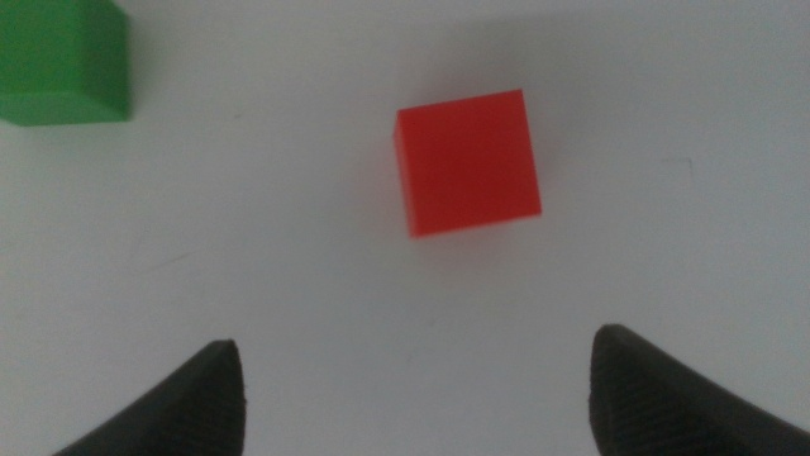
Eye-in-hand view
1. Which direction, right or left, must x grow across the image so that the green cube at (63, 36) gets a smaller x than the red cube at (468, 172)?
right
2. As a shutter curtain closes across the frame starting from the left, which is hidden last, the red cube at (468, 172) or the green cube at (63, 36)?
the red cube
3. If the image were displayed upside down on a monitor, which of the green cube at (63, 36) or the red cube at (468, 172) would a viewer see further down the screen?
the green cube
